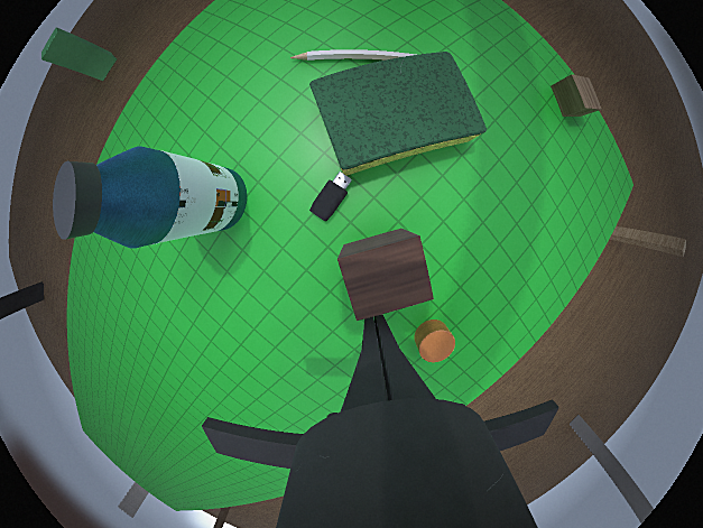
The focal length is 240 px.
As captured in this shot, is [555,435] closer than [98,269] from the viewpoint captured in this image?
No

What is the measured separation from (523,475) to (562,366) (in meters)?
1.53

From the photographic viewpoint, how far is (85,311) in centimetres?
20.6

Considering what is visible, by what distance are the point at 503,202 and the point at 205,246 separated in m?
0.25

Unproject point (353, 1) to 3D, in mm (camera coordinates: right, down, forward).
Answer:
(2, -235, 126)

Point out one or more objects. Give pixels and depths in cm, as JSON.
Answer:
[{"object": "sponge", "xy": [396, 109], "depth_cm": 12.7}, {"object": "plug", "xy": [331, 196], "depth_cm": 15.8}, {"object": "cylinder", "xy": [434, 341], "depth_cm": 16.8}, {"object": "pencil", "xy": [350, 55], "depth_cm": 13.6}, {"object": "bottle", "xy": [146, 197], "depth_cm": 7.4}, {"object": "block", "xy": [385, 272], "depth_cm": 12.2}]

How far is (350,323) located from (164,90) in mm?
290

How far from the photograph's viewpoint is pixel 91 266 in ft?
0.62

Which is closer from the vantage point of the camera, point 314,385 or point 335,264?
point 335,264

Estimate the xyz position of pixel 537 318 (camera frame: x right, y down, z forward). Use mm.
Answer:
(181, 54, 184)

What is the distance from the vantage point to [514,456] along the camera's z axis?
46.23 inches

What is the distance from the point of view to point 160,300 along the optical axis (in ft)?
0.63

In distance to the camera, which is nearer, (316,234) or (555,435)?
(316,234)

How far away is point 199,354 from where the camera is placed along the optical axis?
0.665 feet

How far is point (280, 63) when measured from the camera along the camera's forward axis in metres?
0.14

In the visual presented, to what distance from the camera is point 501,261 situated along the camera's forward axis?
174 mm

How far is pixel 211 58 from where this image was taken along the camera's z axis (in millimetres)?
140

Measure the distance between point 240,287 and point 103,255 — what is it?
0.690 ft
